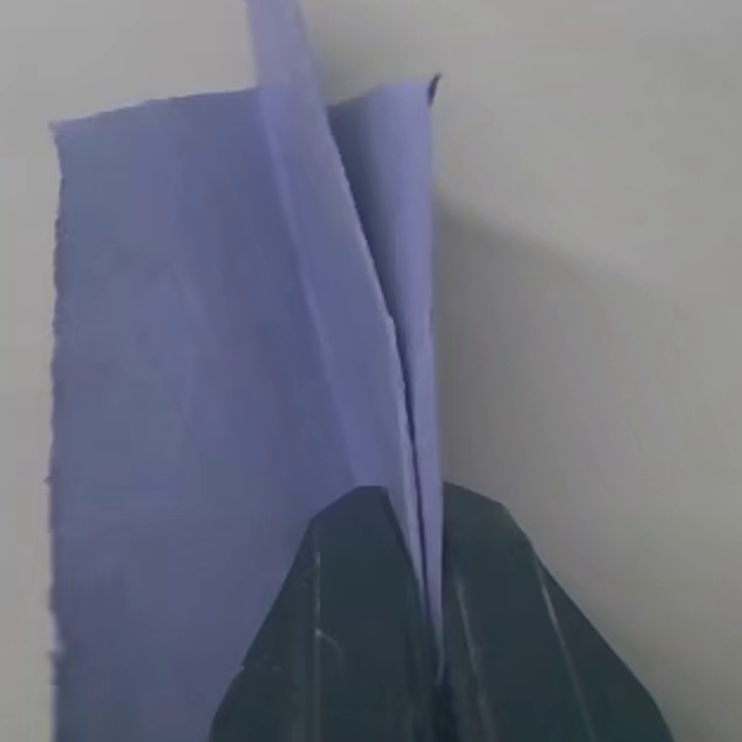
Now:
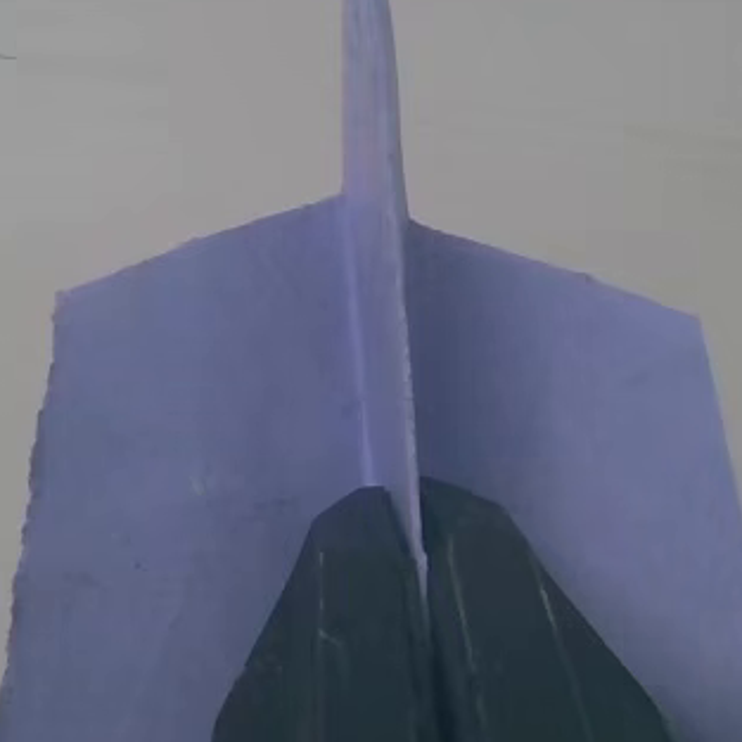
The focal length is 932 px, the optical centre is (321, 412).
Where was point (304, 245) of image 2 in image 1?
moved
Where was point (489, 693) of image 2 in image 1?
on the gripper
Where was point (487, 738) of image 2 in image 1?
on the gripper
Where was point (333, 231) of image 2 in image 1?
moved
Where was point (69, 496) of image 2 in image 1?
moved
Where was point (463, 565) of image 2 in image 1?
on the gripper
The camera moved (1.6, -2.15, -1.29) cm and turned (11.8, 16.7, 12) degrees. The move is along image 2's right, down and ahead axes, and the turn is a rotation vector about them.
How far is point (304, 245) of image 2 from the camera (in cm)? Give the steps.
Same point in image 1: it moved, so can't triangulate
Depth ≈ 12.5 cm
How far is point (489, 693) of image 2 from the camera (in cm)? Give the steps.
Same point in image 1: it moves with the camera, so can't triangulate
Depth ≈ 6.4 cm
